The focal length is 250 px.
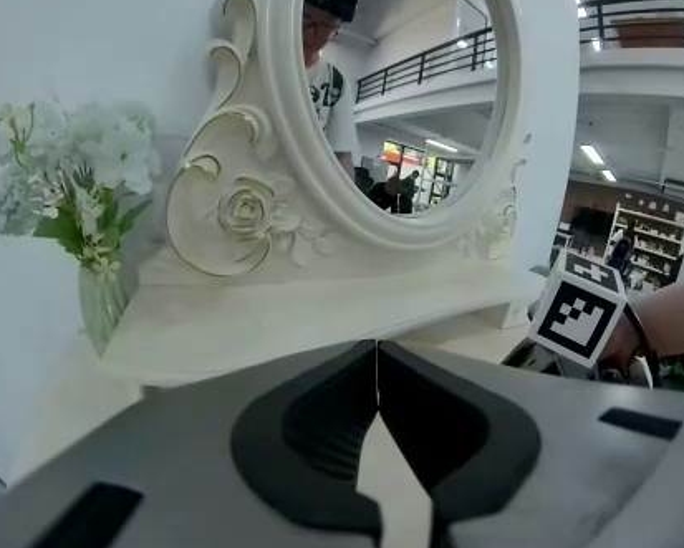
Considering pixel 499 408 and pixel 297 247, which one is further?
pixel 297 247

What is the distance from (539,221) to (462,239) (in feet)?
1.465

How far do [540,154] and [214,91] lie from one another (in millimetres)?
749

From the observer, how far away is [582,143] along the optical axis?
102.07 inches

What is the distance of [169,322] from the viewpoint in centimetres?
21.9

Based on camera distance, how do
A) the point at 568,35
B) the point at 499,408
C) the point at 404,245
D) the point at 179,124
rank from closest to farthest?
the point at 499,408 < the point at 179,124 < the point at 404,245 < the point at 568,35

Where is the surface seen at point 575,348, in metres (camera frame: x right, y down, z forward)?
(0.183, 0.071, 0.153)

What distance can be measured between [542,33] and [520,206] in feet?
1.641

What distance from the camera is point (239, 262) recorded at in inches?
11.20

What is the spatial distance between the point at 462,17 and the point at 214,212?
4.766 meters

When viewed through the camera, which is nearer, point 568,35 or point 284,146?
point 284,146

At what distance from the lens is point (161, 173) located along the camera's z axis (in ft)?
0.754

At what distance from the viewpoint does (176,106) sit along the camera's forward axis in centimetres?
22.4

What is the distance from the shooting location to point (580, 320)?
0.150 m

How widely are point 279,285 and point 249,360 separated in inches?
5.24

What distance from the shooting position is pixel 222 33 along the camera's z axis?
17.9 centimetres

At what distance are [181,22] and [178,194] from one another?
8.19 inches

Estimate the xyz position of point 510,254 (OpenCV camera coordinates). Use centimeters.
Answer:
(41.9, -3.6, 54.1)

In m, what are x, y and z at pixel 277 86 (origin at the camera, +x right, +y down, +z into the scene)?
(-0.072, -0.186, 0.209)

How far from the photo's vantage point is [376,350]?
10.7 centimetres

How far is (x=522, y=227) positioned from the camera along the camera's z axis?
1.857 feet

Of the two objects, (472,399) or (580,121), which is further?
(580,121)

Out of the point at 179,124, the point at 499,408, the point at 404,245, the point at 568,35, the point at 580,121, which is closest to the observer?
the point at 499,408
